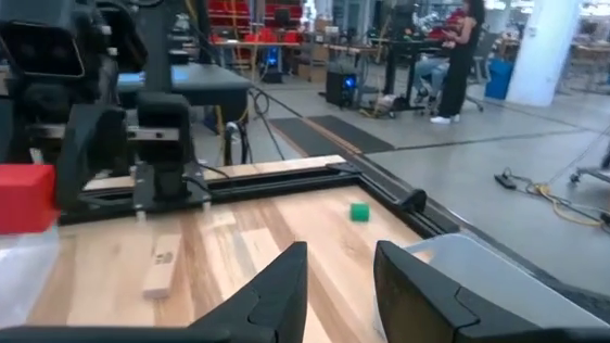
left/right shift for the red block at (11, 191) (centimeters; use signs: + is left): 17.0
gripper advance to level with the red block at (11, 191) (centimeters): 7.9
